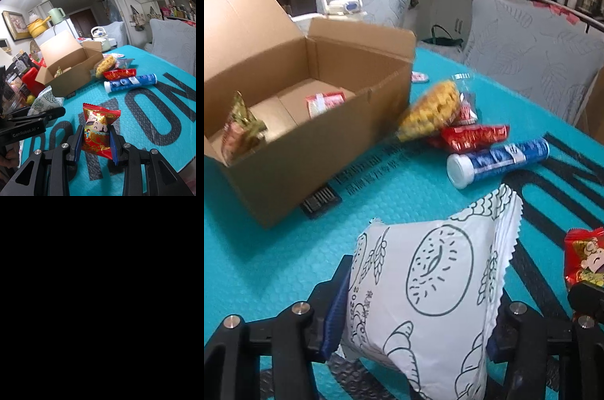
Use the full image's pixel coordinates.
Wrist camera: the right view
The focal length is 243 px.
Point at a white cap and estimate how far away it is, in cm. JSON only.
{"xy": [462, 171], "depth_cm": 22.9}
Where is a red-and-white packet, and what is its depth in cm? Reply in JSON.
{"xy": [325, 102], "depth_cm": 32.1}
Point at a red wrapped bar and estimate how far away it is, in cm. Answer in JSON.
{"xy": [473, 135], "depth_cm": 25.1}
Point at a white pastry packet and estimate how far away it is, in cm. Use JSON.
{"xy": [428, 306], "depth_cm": 6.7}
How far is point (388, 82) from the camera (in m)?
0.227
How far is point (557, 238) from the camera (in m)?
0.215
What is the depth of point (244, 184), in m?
0.157
